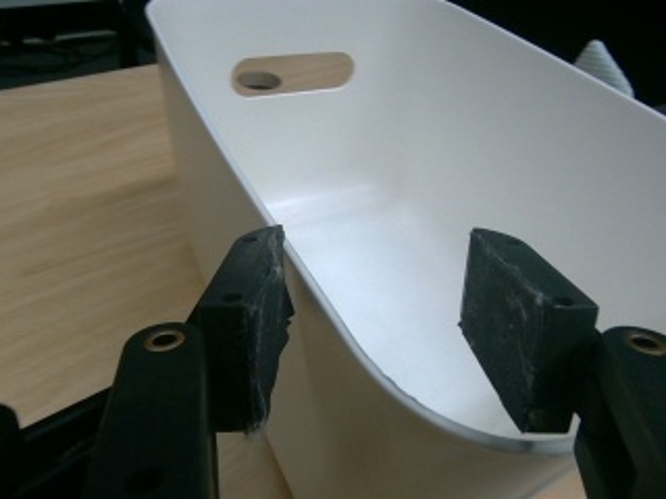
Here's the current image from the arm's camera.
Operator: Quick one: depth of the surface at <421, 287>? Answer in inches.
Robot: 11.7 in
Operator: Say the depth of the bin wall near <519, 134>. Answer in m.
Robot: 0.261 m
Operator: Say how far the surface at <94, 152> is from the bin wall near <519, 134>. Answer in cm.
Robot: 32.5 cm
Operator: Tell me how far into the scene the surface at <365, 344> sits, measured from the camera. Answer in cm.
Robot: 26.2 cm
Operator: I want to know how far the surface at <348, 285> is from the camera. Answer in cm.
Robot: 29.2 cm
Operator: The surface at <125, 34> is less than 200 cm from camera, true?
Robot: yes
